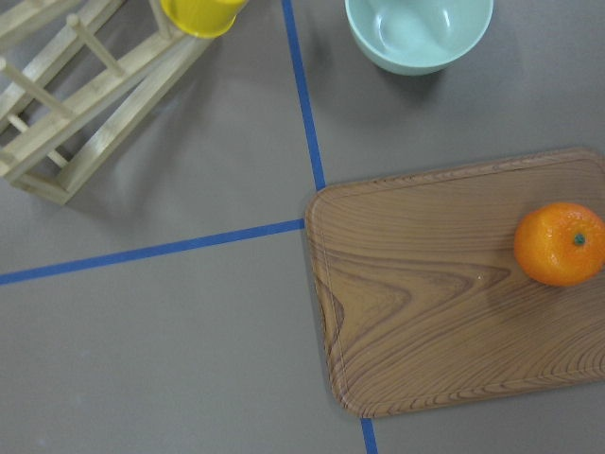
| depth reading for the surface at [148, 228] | 44 cm. |
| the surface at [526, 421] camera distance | 40 cm. |
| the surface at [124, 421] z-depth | 41 cm. |
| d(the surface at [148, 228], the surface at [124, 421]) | 18 cm. |
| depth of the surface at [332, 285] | 42 cm. |
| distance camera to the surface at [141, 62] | 39 cm. |
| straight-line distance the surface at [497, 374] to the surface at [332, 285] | 17 cm. |
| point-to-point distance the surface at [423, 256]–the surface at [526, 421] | 18 cm. |
